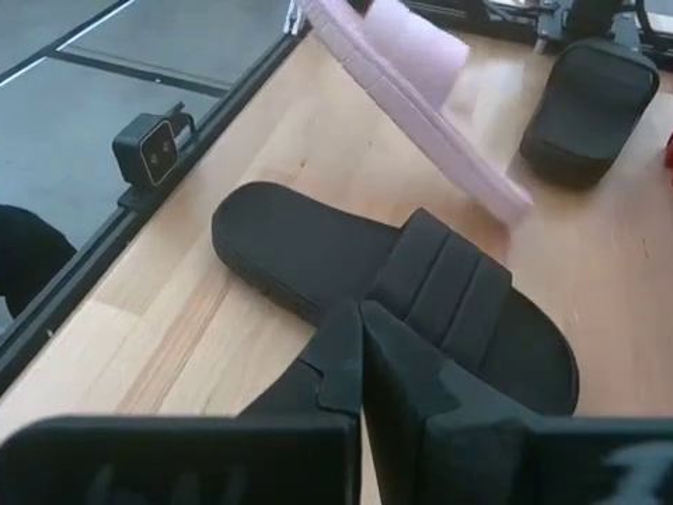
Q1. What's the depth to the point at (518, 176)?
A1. 17.1 inches

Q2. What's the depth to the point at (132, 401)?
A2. 10.7 inches

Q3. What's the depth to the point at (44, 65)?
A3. 83.6 inches

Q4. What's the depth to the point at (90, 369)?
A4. 11.2 inches

